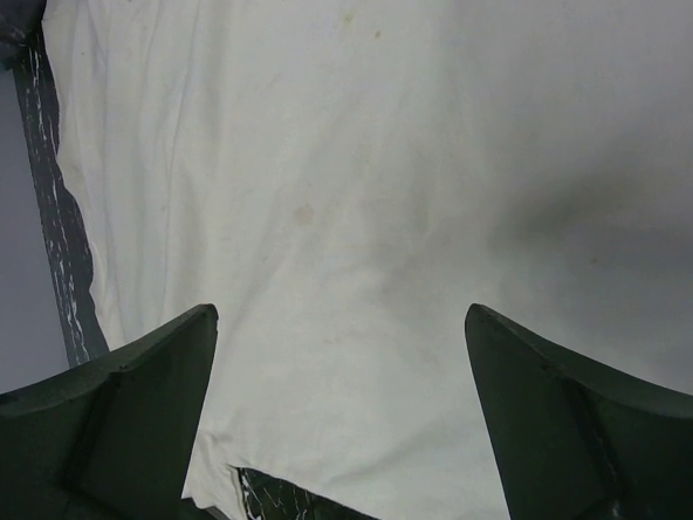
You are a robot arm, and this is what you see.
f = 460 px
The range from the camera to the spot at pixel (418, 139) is 0.182m.
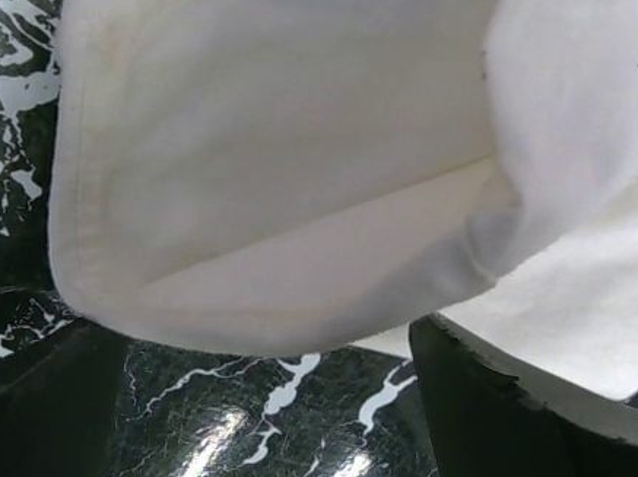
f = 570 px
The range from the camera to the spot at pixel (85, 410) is 0.115m.
